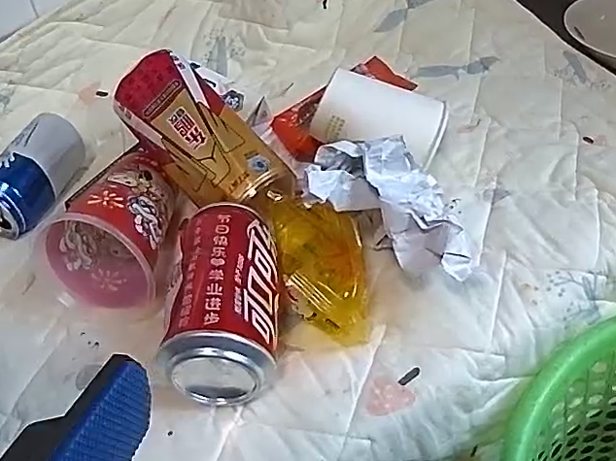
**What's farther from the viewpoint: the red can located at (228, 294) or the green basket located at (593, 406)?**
the green basket

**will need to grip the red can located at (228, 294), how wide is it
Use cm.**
approximately 5.7 cm

